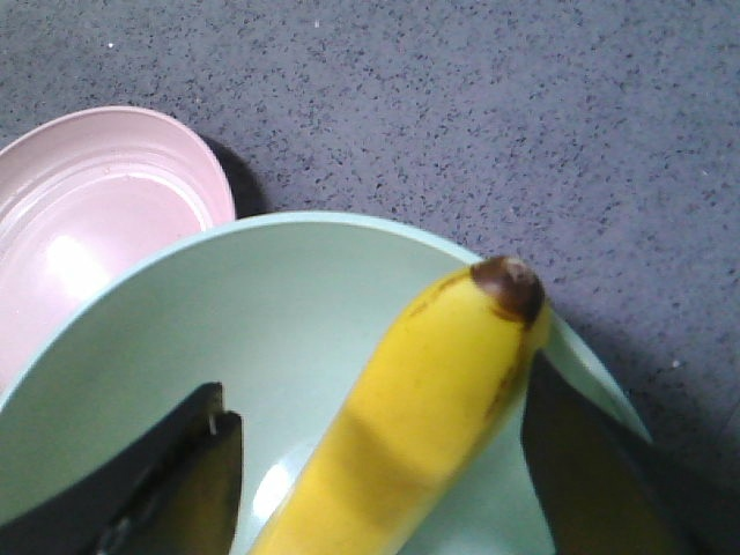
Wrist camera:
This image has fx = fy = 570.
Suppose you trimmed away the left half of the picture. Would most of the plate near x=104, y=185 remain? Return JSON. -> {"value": "no"}
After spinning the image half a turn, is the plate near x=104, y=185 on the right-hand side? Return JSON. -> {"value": "yes"}
